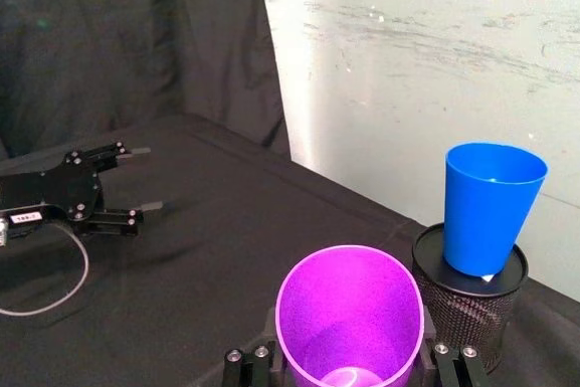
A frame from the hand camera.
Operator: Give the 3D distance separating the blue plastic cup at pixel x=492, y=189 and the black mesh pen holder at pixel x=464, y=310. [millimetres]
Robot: 93
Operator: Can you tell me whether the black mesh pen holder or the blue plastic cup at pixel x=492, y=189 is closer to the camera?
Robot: blue plastic cup
